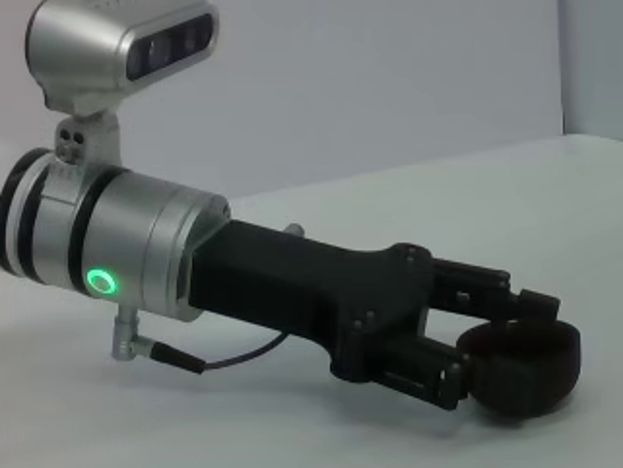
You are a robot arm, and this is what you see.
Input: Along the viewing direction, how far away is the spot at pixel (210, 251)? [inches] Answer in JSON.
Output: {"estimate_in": 19.5}
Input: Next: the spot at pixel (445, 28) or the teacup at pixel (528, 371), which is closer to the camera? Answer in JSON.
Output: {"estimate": "teacup at pixel (528, 371)"}
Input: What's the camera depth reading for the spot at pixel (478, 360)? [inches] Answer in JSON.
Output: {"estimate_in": 18.4}
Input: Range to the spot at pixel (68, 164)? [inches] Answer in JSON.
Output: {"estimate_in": 19.9}
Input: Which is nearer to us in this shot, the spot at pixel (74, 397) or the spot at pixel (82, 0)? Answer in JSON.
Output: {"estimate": "spot at pixel (82, 0)"}
